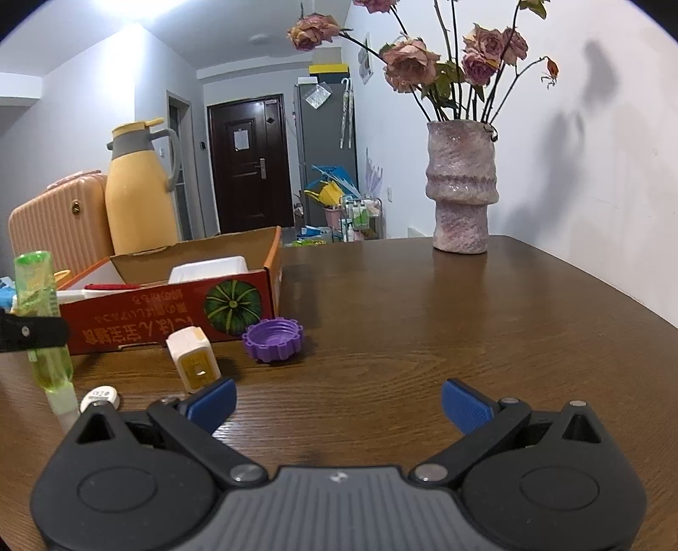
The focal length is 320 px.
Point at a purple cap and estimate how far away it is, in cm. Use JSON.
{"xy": [267, 349], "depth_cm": 25.7}
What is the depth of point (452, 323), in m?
0.31
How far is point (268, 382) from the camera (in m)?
0.25
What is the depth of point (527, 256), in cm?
52.3
